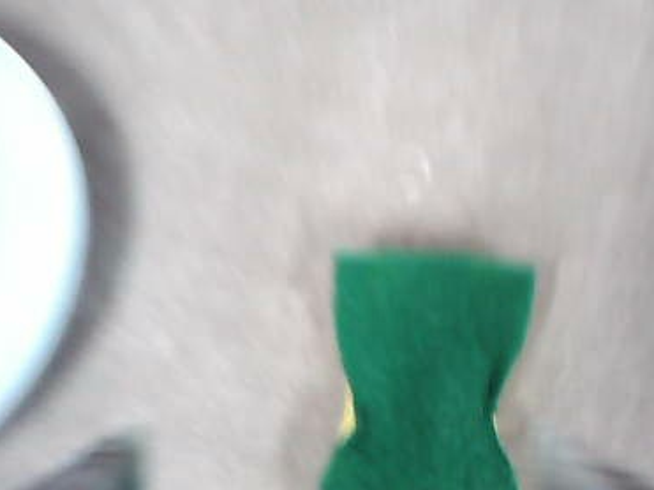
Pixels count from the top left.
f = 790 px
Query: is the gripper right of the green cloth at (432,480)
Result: no
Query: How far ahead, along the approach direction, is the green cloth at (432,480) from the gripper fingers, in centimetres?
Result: 9.4 centimetres
